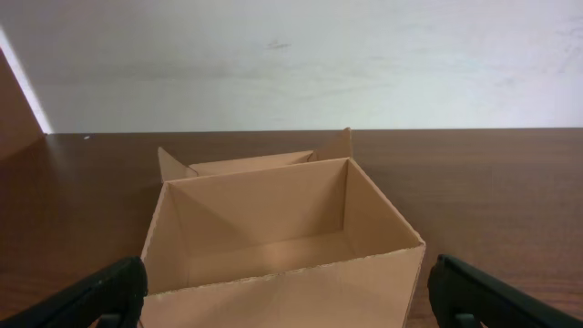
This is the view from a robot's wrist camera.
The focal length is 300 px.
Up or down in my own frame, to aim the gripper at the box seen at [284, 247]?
Down.
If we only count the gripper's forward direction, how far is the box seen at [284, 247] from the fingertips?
19.2 cm.
